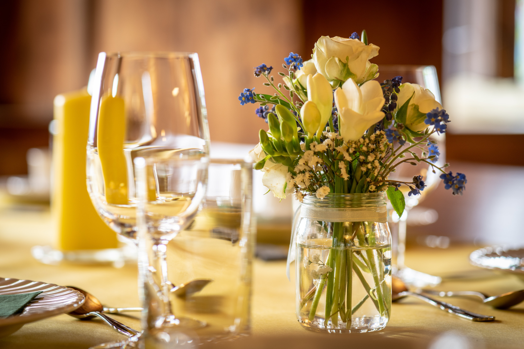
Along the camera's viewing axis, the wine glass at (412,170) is 34 in out.
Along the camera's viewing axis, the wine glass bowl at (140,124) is 26 in out.
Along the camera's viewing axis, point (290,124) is 24 in out.
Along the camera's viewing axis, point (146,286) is 23 in out.
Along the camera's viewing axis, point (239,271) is 23 in out.
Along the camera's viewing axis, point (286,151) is 25 in out.
